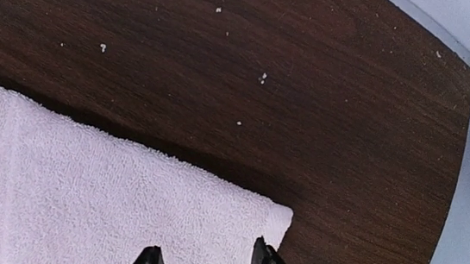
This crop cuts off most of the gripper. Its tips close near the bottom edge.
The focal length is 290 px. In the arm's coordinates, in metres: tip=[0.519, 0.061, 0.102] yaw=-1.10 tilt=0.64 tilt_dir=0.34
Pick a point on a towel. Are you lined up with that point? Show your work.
Towel: pixel (43, 204)
Spot straight below the gripper: (196, 220)
Gap right in the image: about -0.104 m
Gap up in the image: about 0.006 m
Image right, in the arm's axes = (cos(yaw), sin(yaw)) = (cos(-1.10), sin(-1.10)) = (0.454, -0.891)
Image up, in the arm's axes = (-sin(yaw), cos(yaw)) = (0.891, 0.454)
Move = gap right * image right + gap up * image up = -0.104 * (0.454, -0.891) + 0.006 * (0.891, 0.454) = (-0.042, 0.095) m
New position = tip + move = (0.519, 0.061) + (-0.042, 0.095) = (0.477, 0.156) m
Distance to move = sqrt((-0.042)^2 + 0.095^2) = 0.104 m
Lined up (within 0.02 m)? 0.104 >= 0.02, so no
